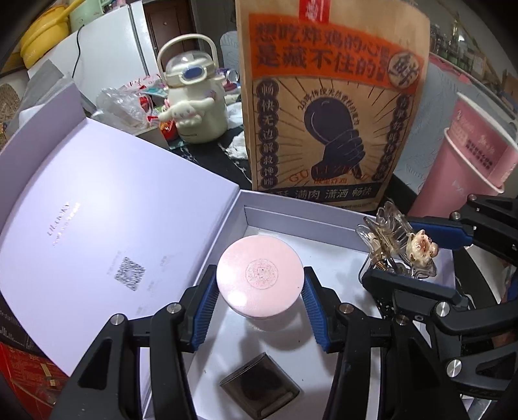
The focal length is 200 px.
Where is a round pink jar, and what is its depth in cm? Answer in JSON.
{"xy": [260, 279], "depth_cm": 10.2}
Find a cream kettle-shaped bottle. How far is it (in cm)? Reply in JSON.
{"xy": [194, 97], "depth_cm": 24.0}
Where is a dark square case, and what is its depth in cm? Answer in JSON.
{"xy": [259, 386], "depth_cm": 10.3}
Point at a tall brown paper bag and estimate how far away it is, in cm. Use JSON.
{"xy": [333, 107], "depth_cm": 12.1}
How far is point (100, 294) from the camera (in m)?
0.099
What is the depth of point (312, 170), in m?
0.167
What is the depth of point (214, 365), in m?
0.138
